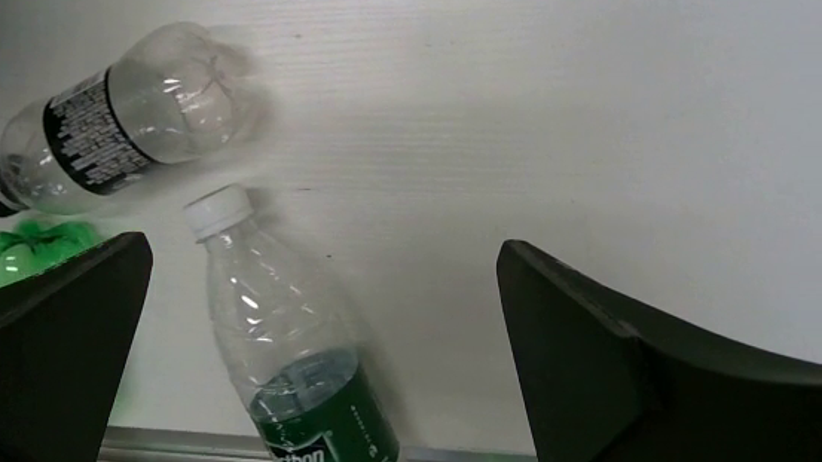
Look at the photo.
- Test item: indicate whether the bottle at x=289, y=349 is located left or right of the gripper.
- Left
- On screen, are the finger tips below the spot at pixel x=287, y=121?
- Yes
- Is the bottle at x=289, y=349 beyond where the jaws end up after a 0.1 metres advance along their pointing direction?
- No
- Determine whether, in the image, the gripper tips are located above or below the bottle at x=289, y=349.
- Above
